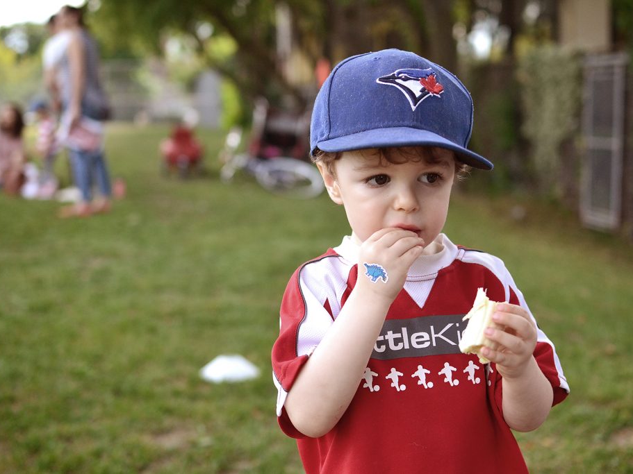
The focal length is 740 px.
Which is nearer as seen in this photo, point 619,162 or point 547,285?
point 547,285

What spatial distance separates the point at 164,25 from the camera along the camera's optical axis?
1483 centimetres

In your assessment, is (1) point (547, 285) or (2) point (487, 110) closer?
(1) point (547, 285)

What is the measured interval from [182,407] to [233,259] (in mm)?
3259

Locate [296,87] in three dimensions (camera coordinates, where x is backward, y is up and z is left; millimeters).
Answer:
(-15953, 3216, 431)

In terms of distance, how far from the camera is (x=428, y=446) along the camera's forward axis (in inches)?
61.5

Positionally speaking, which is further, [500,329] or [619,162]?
[619,162]

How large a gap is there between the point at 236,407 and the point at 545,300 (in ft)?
9.72

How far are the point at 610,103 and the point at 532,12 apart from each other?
11706 mm

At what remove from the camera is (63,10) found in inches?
317

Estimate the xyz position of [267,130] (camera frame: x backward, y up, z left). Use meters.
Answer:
(-12.58, 1.80, 0.82)

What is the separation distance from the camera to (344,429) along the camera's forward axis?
5.28ft

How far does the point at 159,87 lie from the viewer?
5430 cm

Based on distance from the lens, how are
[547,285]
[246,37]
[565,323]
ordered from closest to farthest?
[565,323] → [547,285] → [246,37]

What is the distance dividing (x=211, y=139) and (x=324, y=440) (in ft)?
74.9

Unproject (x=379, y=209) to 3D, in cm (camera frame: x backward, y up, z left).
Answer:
(-155, 6, -13)

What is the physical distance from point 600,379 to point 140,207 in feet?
23.0

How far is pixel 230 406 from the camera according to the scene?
3.92 m

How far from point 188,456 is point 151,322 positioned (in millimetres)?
1905

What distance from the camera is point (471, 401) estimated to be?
161cm

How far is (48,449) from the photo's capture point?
3.40m

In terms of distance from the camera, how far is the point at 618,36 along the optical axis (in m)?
14.0

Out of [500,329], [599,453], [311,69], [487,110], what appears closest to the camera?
[500,329]
